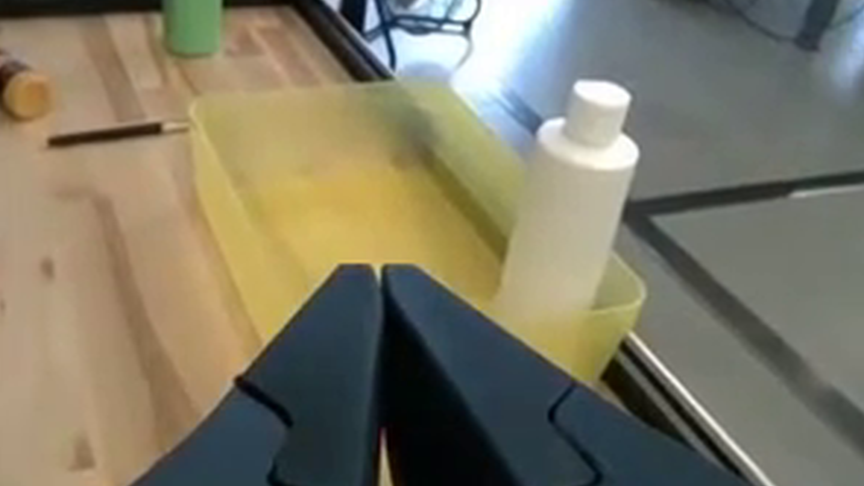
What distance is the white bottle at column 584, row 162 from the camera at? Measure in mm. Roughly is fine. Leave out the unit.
448
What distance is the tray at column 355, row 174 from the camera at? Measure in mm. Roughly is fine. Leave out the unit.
677
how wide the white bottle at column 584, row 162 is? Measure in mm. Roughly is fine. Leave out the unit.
47
